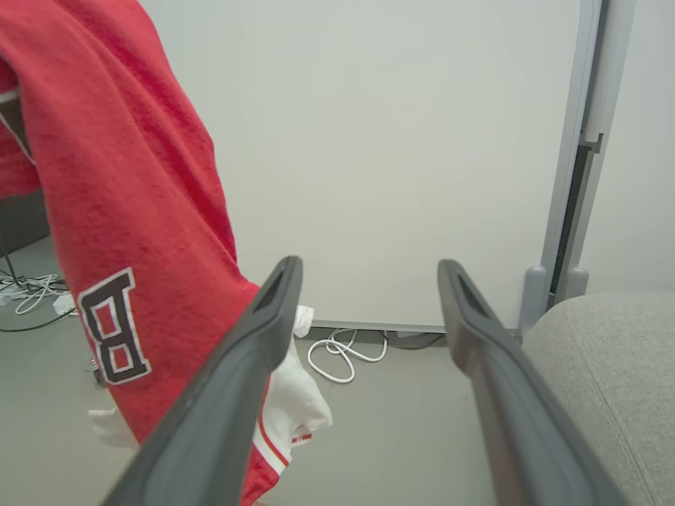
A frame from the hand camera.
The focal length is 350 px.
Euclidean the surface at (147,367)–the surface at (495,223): 623 millimeters
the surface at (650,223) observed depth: 569 millimeters
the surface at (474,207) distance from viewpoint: 641 millimeters
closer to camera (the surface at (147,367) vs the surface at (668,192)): the surface at (147,367)
